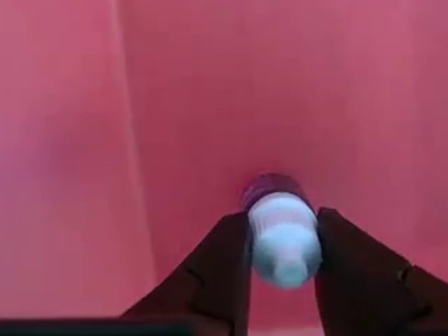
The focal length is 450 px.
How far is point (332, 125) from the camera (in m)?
0.125
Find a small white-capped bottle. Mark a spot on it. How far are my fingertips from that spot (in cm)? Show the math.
Where the fingertips would meet: pixel (280, 225), depth ≈ 10.9 cm
Small white-capped bottle: pixel (282, 219), depth ≈ 9.1 cm
Forward = object depth − fingertip depth = 9.1 − 10.9 = -1.8 cm
Right of the fingertips ≈ -0.1 cm
Down from the fingertips ≈ -0.4 cm
Total distance = √(forward² + right² + down²) = √((-1.8)² + (-0.1)² + (-0.4)²) = 1.8 cm
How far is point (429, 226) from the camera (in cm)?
12.9
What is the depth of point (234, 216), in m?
0.100
